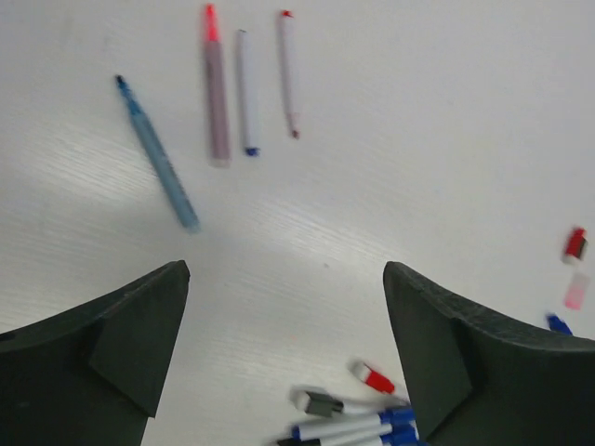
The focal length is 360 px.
How far apart are the surface at (565, 230) and the surface at (176, 141) in real space, point to point? Measure in cm.

I get 40.1 centimetres.

Which of the surface at (176, 141) and the surface at (565, 230) is at the greater distance from the camera?

The farther one is the surface at (565, 230).

how far between the surface at (74, 138) and the surface at (168, 292)
Measure in cm.

About 14.6 centimetres.

Pick the nearer of the surface at (237, 38) and the surface at (168, 292).

The nearer one is the surface at (168, 292).

Give the 3D distance separating the surface at (266, 190) and the surface at (241, 223). Measure in cm.

2.9 centimetres

I need to know if the surface at (266, 190) is closer than 10 centimetres to the camera. Return a boolean.

False

Is the surface at (241, 223) in excess of 40 centimetres from the lens? Return a boolean.

False

distance camera the surface at (74, 138)
Measure in cm.

Somewhere near 21.5 centimetres.

